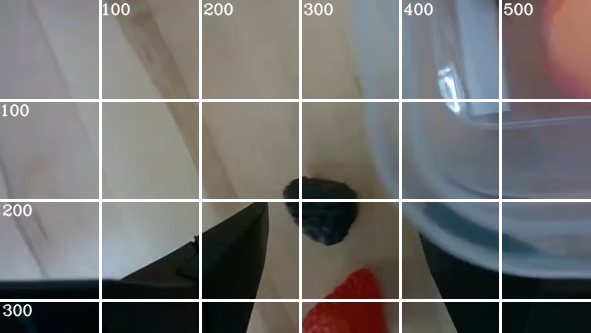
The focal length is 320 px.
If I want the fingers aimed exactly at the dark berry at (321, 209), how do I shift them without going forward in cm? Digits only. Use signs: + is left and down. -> (0.8, 0.0)
